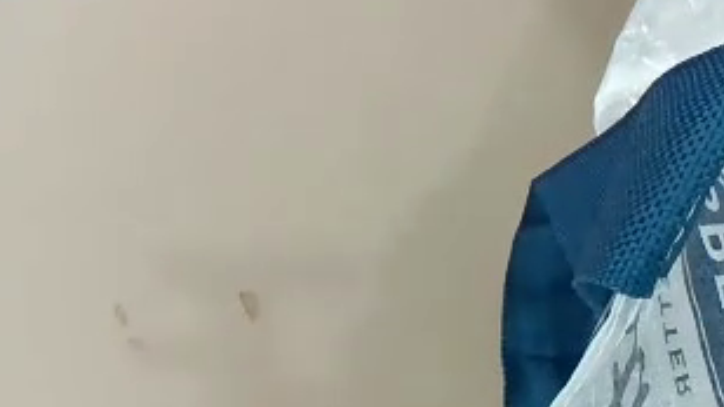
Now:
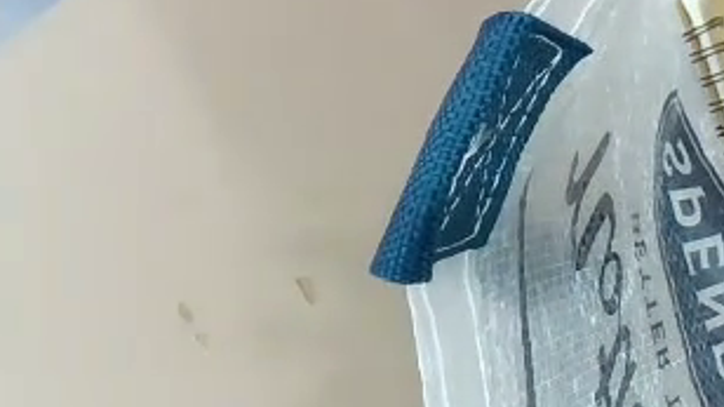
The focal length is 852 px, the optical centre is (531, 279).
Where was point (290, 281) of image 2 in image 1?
[234, 294]
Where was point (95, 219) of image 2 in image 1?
[37, 207]
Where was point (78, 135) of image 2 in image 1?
[30, 117]
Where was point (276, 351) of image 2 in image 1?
[212, 365]
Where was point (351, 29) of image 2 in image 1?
[324, 45]
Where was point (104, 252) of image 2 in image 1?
[43, 243]
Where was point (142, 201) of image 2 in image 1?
[88, 193]
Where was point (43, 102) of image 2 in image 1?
out of view
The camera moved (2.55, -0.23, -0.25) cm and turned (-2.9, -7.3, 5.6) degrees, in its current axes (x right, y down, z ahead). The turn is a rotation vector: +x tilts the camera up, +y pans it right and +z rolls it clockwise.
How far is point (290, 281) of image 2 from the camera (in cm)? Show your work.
Match in image 1: (234, 294)
Lens distortion: too large to triangulate
Estimated depth ~ 37.1 cm
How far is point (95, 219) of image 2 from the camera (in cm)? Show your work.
Match in image 1: (37, 207)
Lens distortion: too large to triangulate
Estimated depth ~ 36.9 cm
